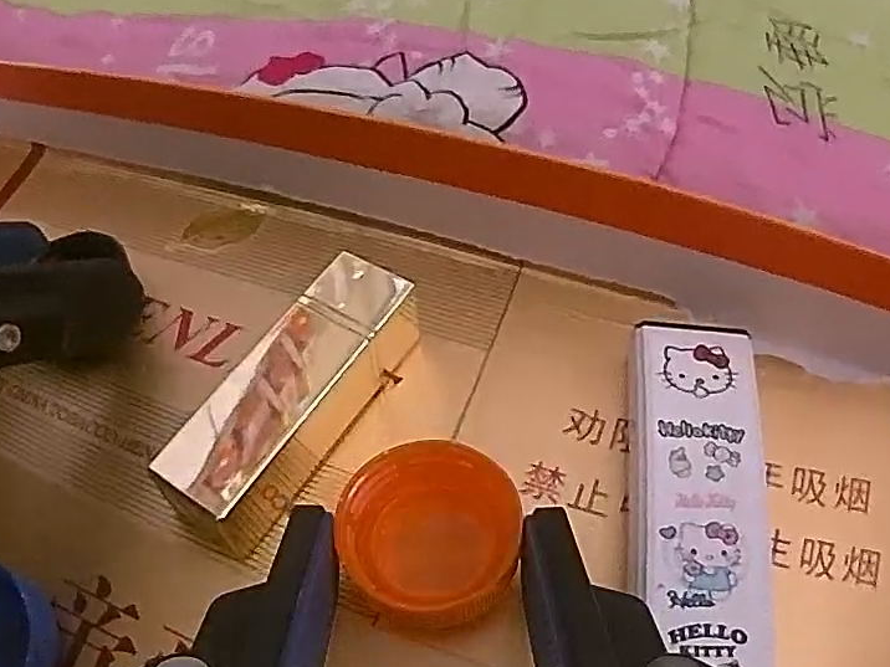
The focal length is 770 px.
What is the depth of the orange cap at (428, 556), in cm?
12.8
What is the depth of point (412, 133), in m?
0.153
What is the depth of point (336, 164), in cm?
16.7
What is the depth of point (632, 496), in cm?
13.2
